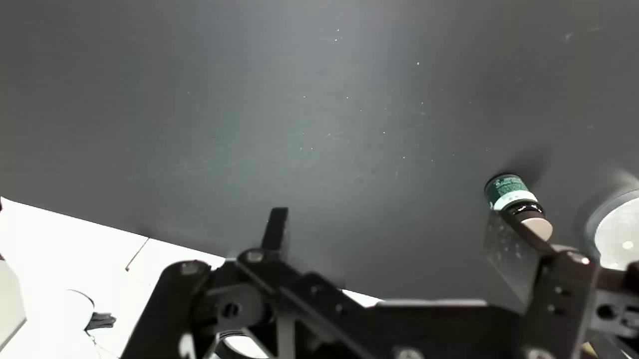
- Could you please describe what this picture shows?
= A black gripper reaches in from the bottom over a dark grey surface, with a small dark bottle and a round, pale object near the right edge and a bright white area at the lower left.
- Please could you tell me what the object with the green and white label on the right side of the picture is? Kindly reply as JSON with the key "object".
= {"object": "small bottle"}
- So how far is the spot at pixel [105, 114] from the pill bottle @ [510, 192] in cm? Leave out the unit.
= 65.7
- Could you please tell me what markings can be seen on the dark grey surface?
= It is dotted with small, pale specks.
